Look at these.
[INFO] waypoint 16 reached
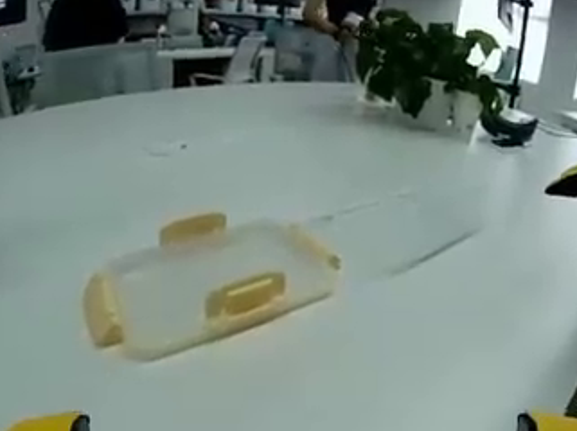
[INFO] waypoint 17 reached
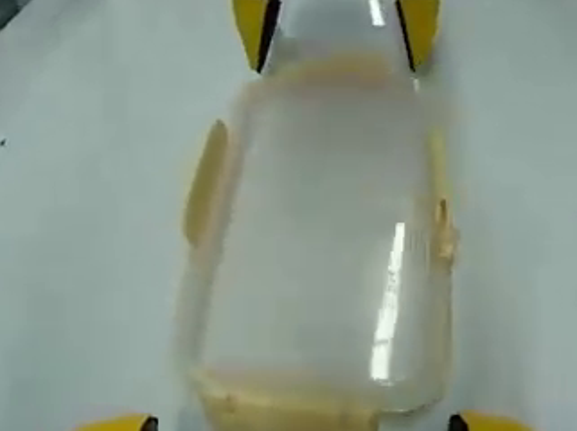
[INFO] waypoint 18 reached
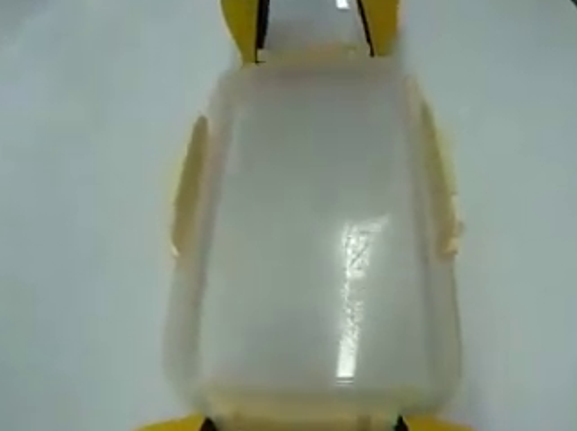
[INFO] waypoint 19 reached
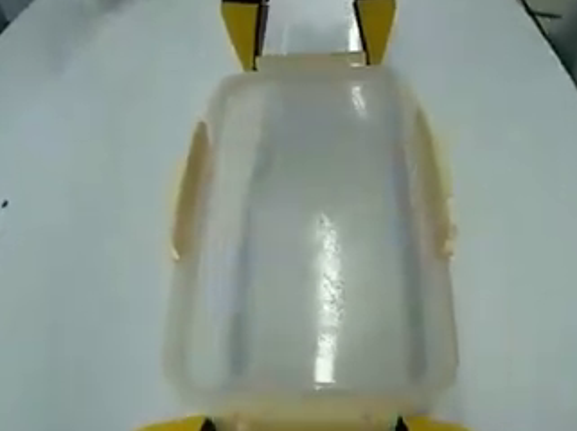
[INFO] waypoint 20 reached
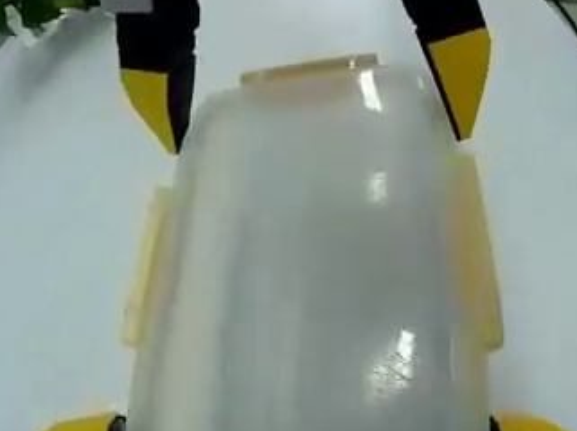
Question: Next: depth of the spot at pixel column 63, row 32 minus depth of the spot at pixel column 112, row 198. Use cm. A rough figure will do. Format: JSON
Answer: {"value_cm": 33}

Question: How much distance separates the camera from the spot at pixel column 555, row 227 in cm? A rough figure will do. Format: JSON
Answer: {"value_cm": 16}

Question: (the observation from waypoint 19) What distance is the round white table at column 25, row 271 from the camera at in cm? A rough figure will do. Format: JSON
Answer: {"value_cm": 29}

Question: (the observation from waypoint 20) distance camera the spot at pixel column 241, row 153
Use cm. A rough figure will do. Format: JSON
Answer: {"value_cm": 16}

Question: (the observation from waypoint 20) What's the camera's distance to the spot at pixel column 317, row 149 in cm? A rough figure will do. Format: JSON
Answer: {"value_cm": 15}

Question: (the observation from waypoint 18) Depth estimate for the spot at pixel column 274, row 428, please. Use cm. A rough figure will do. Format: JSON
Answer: {"value_cm": 11}

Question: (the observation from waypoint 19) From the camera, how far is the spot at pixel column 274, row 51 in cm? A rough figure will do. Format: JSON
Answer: {"value_cm": 37}

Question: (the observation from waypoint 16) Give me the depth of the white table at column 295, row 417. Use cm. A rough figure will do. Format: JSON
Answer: {"value_cm": 19}

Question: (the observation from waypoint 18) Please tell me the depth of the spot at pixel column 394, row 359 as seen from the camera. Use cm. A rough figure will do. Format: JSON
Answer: {"value_cm": 12}

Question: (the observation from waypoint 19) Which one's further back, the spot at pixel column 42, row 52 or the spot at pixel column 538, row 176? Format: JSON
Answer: {"value": "spot at pixel column 42, row 52"}

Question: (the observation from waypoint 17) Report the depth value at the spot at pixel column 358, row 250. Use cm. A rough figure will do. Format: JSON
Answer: {"value_cm": 16}

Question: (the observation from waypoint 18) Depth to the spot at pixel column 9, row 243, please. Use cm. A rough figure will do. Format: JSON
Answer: {"value_cm": 19}

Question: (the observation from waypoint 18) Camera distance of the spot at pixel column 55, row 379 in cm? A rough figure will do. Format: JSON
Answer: {"value_cm": 15}

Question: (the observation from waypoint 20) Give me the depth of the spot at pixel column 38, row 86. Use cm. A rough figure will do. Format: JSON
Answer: {"value_cm": 49}

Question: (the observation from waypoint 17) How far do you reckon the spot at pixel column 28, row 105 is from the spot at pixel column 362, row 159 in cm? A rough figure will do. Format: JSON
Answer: {"value_cm": 41}

